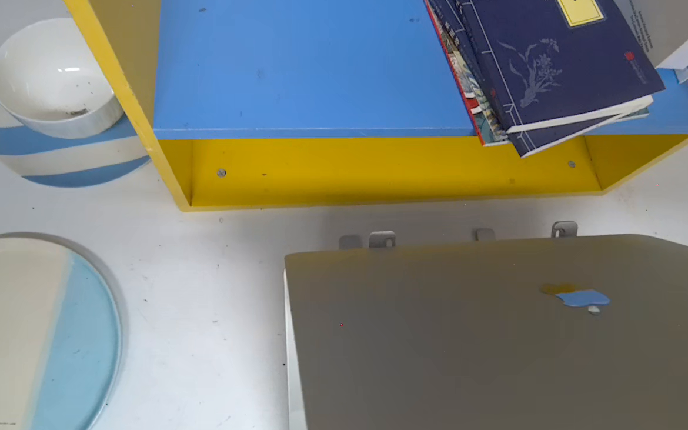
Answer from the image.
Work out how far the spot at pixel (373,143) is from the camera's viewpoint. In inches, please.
That's 18.7in.
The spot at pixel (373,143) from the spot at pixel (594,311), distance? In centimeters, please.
That's roughly 30.4cm.
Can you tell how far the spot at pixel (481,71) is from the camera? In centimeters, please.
I'd say 33.7cm.
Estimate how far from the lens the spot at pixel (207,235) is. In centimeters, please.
41.6cm.
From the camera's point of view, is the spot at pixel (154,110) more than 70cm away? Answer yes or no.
no
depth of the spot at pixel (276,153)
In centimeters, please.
45.1cm or so.
